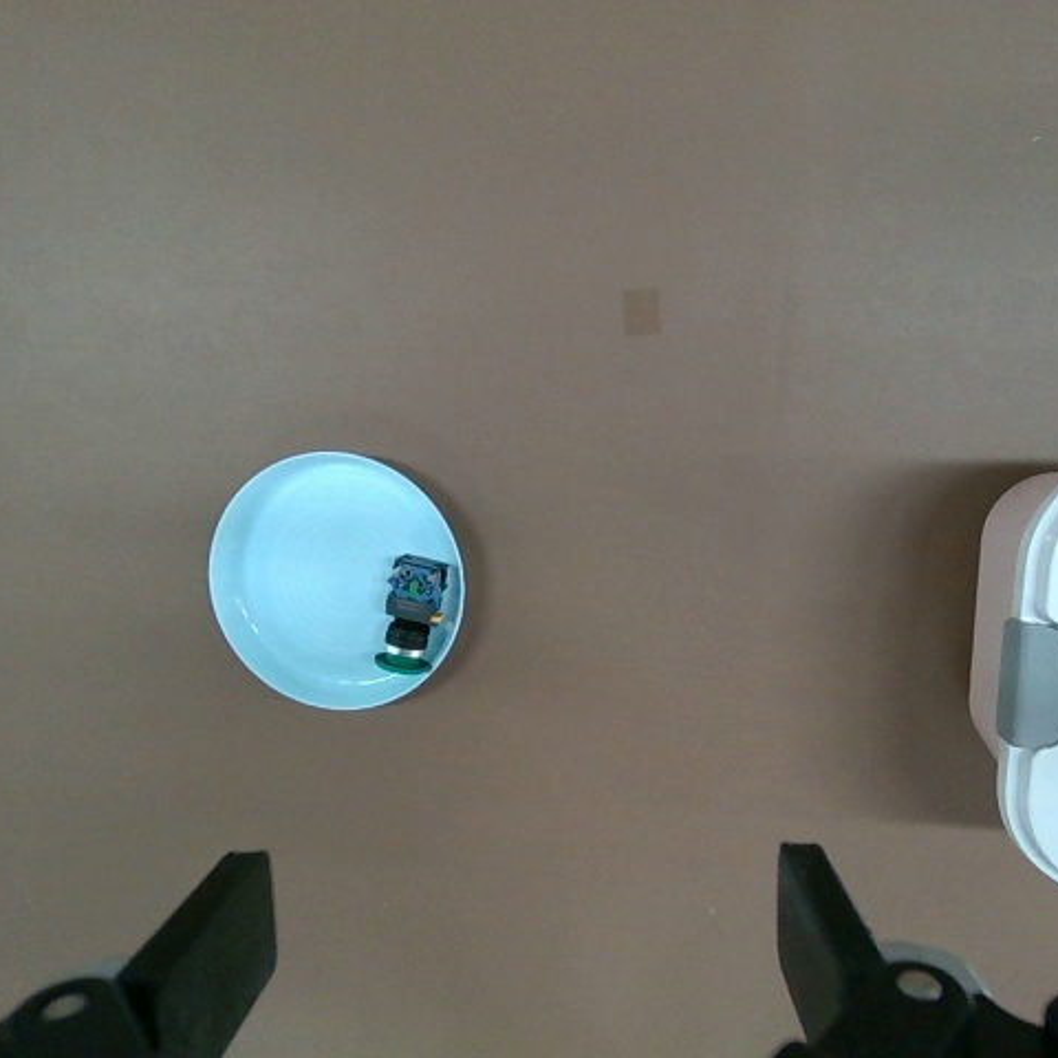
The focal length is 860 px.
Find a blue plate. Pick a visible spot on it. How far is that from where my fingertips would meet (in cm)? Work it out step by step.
Where the fingertips would meet: at (531, 861), depth ≈ 16.4 cm
Blue plate: at (305, 545), depth ≈ 60.1 cm
Forward = object depth - fingertip depth = 60.1 - 16.4 = 43.7 cm
Right of the fingertips ≈ -18.7 cm
Down from the fingertips ≈ -5.7 cm
Total distance = √(forward² + right² + down²) = √(43.7² + (-18.7)² + (-5.7)²) = 47.9 cm
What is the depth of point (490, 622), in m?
0.602
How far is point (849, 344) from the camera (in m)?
0.549
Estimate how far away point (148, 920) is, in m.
0.669
